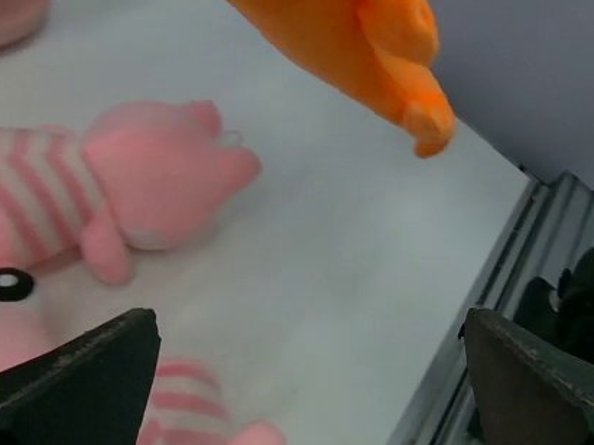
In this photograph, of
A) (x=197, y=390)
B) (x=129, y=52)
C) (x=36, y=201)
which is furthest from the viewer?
(x=129, y=52)

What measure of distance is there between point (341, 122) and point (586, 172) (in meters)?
0.321

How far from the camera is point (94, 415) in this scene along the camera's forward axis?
0.365 feet

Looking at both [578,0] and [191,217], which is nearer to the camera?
[191,217]

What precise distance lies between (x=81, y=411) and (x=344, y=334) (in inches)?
13.66

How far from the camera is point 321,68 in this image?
0.239 meters

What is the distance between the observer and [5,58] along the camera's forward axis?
1.532 feet

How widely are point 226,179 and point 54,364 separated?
0.296 m

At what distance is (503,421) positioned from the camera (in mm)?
113

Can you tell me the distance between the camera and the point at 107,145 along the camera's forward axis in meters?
0.365

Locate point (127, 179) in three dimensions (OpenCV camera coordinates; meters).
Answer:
(-0.106, -0.026, 0.364)

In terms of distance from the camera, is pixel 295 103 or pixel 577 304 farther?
pixel 295 103

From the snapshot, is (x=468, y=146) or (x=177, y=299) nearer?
(x=177, y=299)

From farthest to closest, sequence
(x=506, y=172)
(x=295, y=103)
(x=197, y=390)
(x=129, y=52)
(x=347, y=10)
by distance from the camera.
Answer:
(x=506, y=172)
(x=295, y=103)
(x=129, y=52)
(x=197, y=390)
(x=347, y=10)

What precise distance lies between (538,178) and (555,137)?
5.4 cm

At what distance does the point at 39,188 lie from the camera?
34.2 centimetres

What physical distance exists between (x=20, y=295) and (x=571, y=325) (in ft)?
1.187

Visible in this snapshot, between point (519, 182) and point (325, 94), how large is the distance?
0.248 meters

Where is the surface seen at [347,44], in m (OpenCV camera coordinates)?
(0.020, -0.070, 0.227)

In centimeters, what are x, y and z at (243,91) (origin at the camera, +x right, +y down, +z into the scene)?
(-5.0, -12.4, 55.3)

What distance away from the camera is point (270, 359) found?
0.405 m

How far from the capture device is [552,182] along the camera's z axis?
0.690 m

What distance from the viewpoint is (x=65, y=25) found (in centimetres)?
51.3
